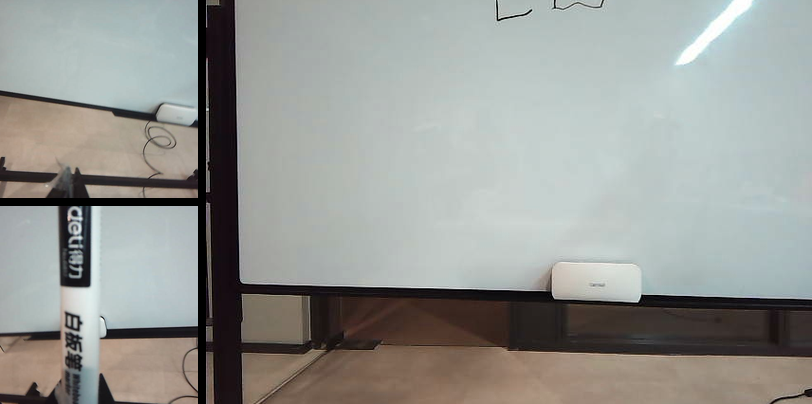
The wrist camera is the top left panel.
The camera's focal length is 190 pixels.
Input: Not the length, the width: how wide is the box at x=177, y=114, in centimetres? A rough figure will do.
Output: 6 centimetres wide.
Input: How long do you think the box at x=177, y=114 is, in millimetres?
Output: Probably 134 millimetres.
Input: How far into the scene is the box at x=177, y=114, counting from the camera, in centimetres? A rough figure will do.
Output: I'd estimate 58 centimetres.
